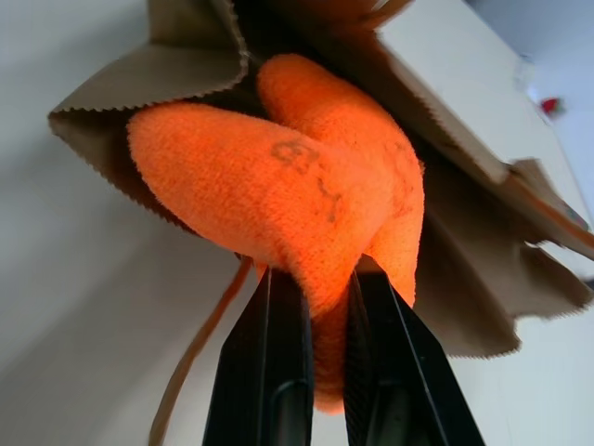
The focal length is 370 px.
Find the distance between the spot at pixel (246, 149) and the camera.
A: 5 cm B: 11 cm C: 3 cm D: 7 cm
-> D
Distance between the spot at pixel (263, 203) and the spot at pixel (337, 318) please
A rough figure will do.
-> 3 cm
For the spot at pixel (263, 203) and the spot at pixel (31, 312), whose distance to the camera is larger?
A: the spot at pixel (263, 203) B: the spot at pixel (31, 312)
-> B
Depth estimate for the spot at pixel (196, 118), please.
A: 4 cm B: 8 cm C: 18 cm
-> B
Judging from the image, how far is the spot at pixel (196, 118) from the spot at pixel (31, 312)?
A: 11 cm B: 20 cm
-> A
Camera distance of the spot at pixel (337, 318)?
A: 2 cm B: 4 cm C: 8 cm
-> C
